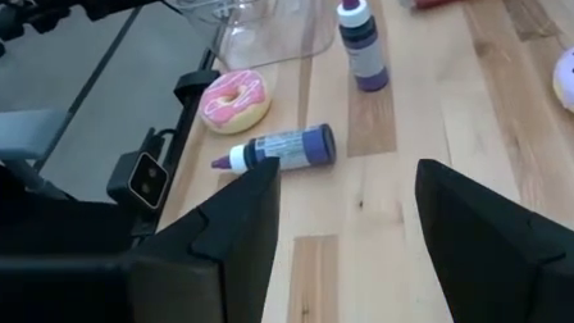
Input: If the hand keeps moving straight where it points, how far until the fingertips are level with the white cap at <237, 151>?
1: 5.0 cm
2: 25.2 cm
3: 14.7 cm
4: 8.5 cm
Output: 2: 25.2 cm
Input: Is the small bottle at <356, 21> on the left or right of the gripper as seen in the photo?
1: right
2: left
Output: 1: right
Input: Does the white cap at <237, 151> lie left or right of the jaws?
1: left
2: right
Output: 1: left
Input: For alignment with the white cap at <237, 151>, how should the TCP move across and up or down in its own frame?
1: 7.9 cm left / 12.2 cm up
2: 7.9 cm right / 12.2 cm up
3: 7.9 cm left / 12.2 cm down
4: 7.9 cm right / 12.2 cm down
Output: 3: 7.9 cm left / 12.2 cm down
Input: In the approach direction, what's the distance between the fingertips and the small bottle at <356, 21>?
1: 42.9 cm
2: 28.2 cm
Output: 2: 28.2 cm
